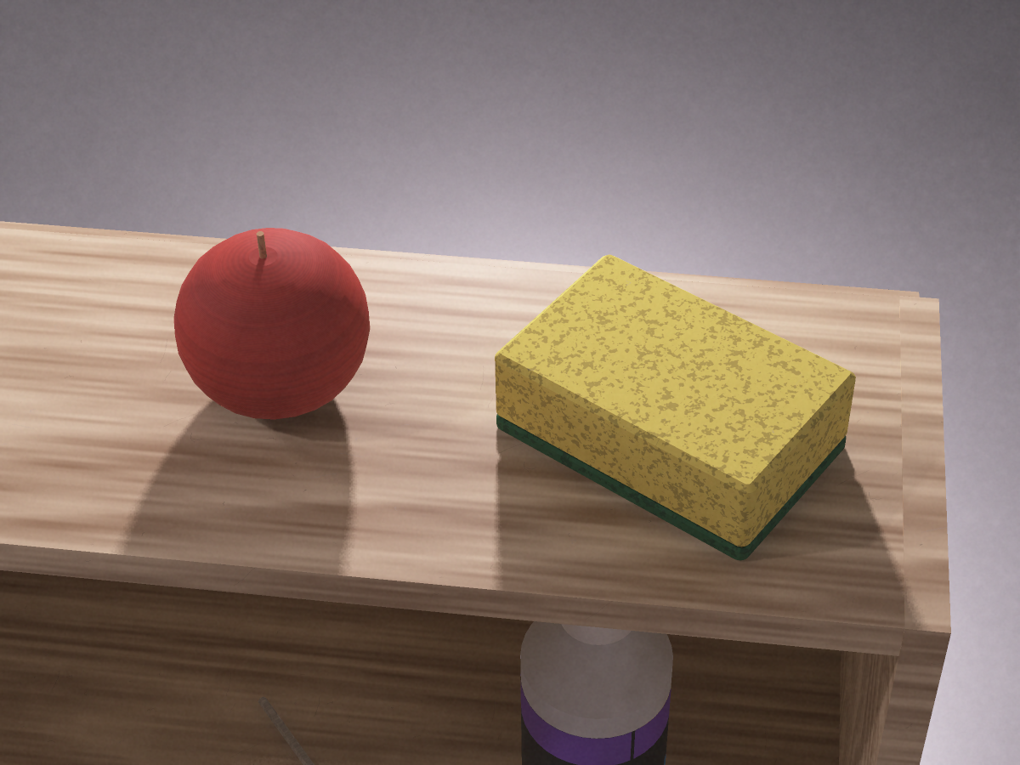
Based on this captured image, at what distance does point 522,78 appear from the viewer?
1.55 meters

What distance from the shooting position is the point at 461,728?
2.779ft

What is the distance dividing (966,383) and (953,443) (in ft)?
0.19

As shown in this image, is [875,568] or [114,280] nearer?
[875,568]

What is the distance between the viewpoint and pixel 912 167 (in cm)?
146.5

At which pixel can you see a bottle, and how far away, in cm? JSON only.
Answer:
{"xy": [594, 695], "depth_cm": 73.9}

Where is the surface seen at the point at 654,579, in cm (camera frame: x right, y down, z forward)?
(4.7, 6.5, 63.9)

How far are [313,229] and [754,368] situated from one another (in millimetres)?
807

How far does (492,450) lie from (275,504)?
7.8 cm

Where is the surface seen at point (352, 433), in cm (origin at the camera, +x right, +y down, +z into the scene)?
(-5.6, 1.8, 68.8)

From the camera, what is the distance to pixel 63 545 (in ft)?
2.14

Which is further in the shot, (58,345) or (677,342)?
(58,345)

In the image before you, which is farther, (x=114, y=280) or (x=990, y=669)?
(x=990, y=669)

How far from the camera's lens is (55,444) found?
686mm

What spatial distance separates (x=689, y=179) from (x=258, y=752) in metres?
0.73

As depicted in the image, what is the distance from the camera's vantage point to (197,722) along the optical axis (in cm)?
85.1

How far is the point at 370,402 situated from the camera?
2.291 feet

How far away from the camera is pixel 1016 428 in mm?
1273
